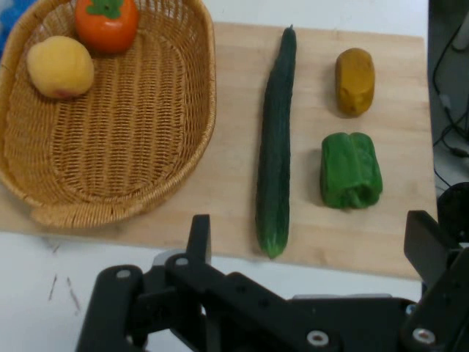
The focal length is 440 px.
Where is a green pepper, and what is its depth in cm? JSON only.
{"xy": [350, 175], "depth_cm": 48.8}
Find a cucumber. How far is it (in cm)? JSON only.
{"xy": [272, 197], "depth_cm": 50.0}
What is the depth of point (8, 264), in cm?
52.5
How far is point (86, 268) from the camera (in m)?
0.52
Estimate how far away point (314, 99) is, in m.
0.61
